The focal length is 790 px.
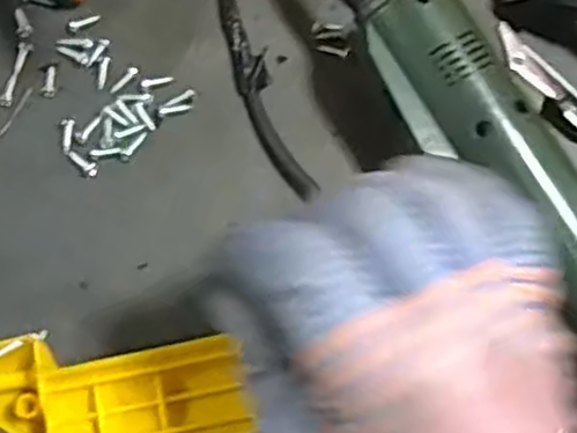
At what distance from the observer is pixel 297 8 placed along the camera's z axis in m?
0.345

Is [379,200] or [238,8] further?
[238,8]

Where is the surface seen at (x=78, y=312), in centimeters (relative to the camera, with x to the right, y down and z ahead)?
(-8.2, 3.7, 30.4)

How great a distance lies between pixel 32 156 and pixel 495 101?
182 millimetres

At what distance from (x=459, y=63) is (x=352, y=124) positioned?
0.187 ft

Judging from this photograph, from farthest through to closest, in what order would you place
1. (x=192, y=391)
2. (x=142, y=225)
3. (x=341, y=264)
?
(x=142, y=225) → (x=192, y=391) → (x=341, y=264)

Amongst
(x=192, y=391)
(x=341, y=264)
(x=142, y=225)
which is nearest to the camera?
(x=341, y=264)

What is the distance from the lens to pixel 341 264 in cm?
19.6

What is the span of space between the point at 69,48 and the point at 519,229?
201 millimetres

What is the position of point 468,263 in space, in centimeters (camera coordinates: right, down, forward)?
(4.6, 1.2, 20.9)

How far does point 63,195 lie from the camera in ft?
1.028

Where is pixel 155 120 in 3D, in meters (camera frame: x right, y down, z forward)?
(-0.056, -0.040, 0.326)

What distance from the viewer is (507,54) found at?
12.02 inches

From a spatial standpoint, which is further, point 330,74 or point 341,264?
point 330,74

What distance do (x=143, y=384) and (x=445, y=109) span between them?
0.481 ft

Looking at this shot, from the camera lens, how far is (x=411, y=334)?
19.2 cm

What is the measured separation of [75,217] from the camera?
313 mm

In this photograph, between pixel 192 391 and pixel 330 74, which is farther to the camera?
pixel 330 74

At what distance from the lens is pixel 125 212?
1.030 ft

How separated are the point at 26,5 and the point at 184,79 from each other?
0.078 meters

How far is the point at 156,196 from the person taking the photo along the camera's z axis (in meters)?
0.315

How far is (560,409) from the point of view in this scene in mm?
222

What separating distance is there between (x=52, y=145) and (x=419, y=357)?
0.624 ft
